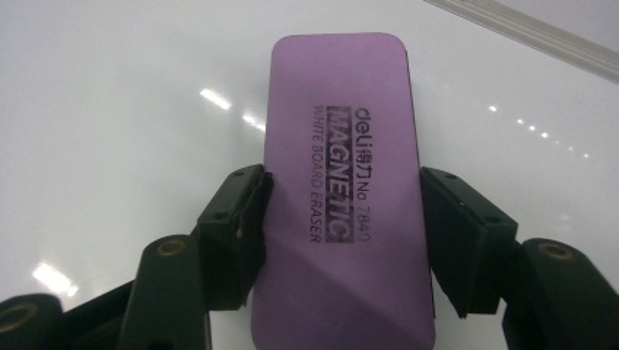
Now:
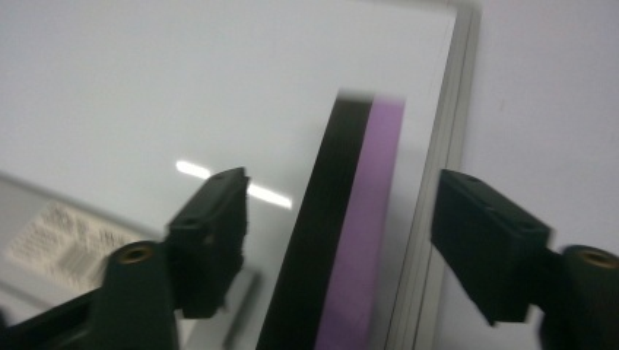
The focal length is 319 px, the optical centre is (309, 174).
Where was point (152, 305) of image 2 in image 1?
on the gripper
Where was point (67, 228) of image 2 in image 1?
out of view
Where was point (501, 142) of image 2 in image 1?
out of view
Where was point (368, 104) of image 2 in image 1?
moved
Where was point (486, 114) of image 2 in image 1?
out of view
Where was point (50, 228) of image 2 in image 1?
out of view
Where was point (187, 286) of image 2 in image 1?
on the gripper
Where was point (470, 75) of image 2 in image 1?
out of view
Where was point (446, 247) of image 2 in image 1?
on the gripper
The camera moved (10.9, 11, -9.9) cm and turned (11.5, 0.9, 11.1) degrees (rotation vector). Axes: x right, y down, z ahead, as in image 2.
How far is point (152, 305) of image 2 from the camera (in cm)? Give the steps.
In image 1: it moves with the camera, so can't triangulate
Depth by eye: about 5.1 cm
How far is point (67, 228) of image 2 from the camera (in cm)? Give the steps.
In image 1: out of view, so can't triangulate
Depth by eye: about 15.3 cm
